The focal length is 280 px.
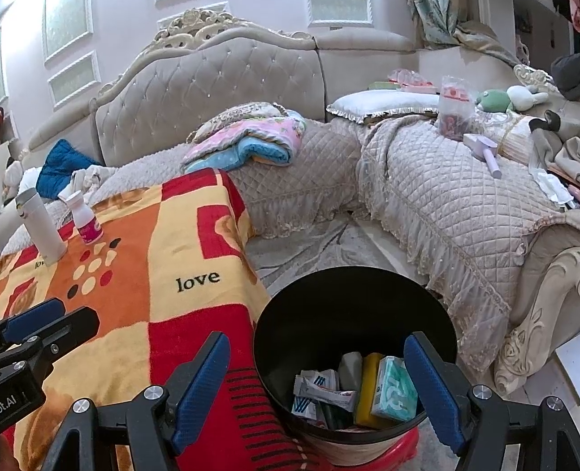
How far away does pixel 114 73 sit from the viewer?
1406mm

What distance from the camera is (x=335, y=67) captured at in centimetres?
154.3

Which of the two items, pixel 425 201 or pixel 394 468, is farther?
pixel 425 201

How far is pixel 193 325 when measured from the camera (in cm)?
25.9

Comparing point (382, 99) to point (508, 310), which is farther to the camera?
point (382, 99)

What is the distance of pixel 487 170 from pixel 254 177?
0.852 m

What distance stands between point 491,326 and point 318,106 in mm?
1566

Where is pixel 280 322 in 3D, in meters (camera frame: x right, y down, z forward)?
(-0.012, 0.098, 0.304)

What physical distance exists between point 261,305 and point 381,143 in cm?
95.2

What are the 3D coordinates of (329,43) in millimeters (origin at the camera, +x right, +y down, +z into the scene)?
(222, -1276, 1486)

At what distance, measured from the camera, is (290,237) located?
1.229 meters

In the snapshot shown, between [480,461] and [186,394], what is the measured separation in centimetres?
8.6

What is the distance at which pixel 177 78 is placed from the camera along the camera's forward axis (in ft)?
4.381

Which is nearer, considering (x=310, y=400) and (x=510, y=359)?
(x=310, y=400)

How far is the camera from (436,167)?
749 mm

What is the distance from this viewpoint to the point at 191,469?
0.450 ft

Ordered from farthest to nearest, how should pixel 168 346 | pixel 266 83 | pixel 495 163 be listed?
1. pixel 266 83
2. pixel 495 163
3. pixel 168 346

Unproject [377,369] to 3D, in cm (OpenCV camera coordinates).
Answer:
(10.9, 16.8, 30.7)

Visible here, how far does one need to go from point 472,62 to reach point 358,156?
965 millimetres

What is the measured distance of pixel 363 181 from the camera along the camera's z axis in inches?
45.52

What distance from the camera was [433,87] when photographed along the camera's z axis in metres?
1.289

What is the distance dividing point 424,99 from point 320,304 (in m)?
1.401

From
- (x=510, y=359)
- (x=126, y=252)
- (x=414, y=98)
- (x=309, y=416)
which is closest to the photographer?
(x=309, y=416)
